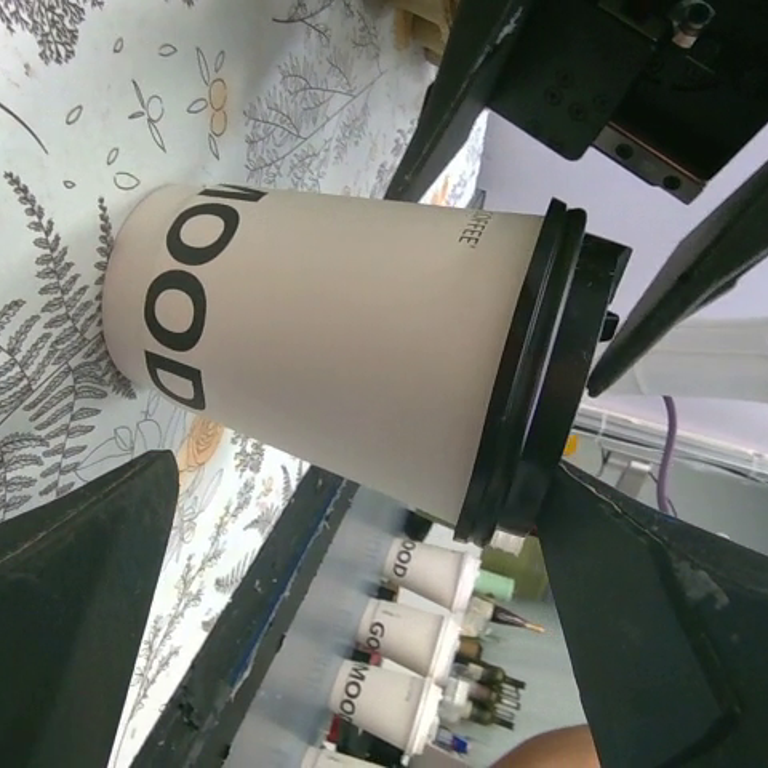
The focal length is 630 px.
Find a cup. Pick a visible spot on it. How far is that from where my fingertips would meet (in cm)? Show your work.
Where the fingertips would meet: at (352, 465), depth ≈ 14.9 cm
Cup: at (394, 704), depth ≈ 73.0 cm
Ahead = object depth - fingertip depth = 73.0 - 14.9 = 58.1 cm
Right of the fingertips ≈ 4.3 cm
Down from the fingertips ≈ 35.0 cm
Total distance = sqrt(ahead^2 + right^2 + down^2) = sqrt(58.1^2 + 4.3^2 + 35.0^2) = 68.0 cm
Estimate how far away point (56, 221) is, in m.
0.140
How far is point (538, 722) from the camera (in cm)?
260.5
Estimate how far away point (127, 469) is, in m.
0.127
